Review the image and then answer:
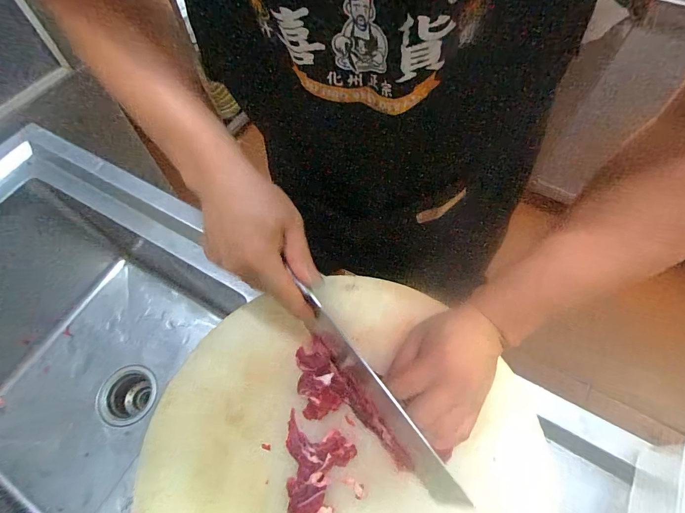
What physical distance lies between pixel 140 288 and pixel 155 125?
0.57 metres

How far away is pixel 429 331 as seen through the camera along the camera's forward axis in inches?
13.75

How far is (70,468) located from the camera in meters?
0.62

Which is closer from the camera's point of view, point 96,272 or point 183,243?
point 183,243

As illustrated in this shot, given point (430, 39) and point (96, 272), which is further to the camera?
point (96, 272)

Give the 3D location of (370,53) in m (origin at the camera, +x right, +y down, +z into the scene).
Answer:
(0.019, -0.135, 0.244)

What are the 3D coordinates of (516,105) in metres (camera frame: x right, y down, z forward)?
(0.176, -0.152, 0.370)

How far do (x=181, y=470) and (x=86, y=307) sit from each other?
56.8cm

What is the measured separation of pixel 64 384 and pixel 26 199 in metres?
0.35

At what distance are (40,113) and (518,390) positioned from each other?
33.26 inches

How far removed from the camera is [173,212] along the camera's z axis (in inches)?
22.00

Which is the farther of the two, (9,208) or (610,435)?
(9,208)

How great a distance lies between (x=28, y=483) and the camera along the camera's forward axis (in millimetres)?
597

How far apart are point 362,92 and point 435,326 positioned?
0.22 meters

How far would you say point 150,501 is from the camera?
13.57 inches

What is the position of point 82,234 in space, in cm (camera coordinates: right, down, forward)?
(-51.2, -4.4, 72.3)

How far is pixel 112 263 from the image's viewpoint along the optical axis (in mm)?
801

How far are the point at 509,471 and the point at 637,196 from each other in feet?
0.87

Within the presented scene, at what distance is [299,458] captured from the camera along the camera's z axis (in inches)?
14.01

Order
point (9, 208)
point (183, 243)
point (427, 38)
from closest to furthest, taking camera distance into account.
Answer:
point (427, 38), point (183, 243), point (9, 208)

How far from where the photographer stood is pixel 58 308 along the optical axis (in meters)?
0.73

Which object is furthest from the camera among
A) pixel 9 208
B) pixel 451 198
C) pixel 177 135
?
pixel 9 208

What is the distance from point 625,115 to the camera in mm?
297
